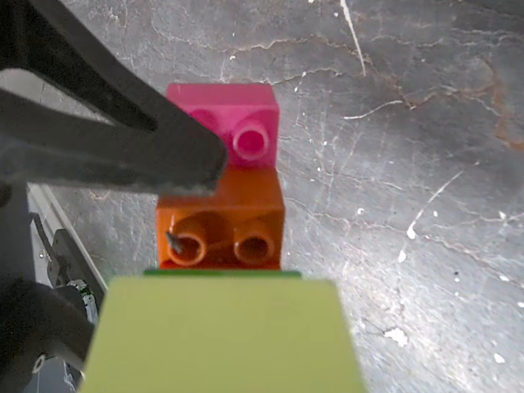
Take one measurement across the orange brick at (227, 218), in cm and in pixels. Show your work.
Physical span ~ 3.0 cm
Endpoints: (157, 218), (284, 218)
Apparent span = 284 - 157 = 127 px
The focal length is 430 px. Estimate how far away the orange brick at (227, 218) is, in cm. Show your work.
Distance from the camera = focal length * physical span / apparent span = 430 * 3.0 / 127 = 10.2 cm
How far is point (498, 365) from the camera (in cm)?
18.6
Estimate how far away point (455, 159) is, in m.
0.20
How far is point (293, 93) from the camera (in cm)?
26.0
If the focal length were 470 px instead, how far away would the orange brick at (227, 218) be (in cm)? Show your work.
Distance from the camera = focal length * physical span / apparent span = 470 * 3.0 / 127 = 11.1 cm
